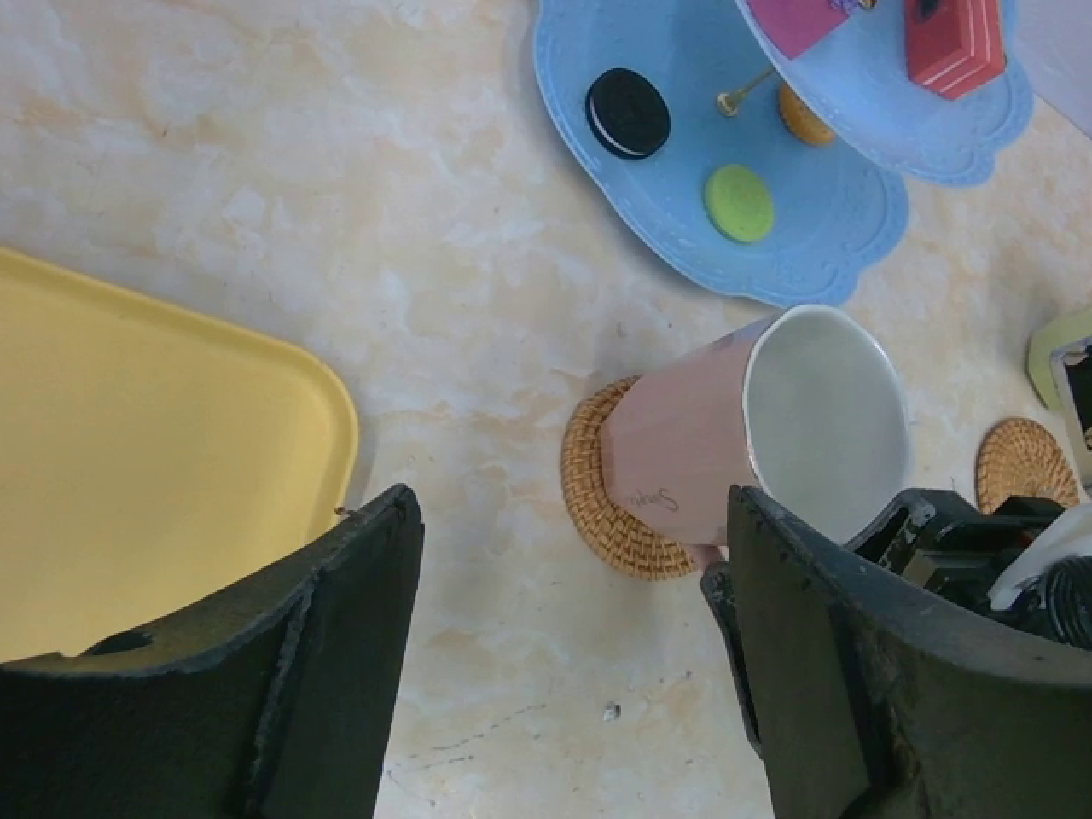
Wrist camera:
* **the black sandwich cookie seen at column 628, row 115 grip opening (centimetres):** 5
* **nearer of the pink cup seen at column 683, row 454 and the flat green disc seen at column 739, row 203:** pink cup
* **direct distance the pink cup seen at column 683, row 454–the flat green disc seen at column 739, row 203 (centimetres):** 20
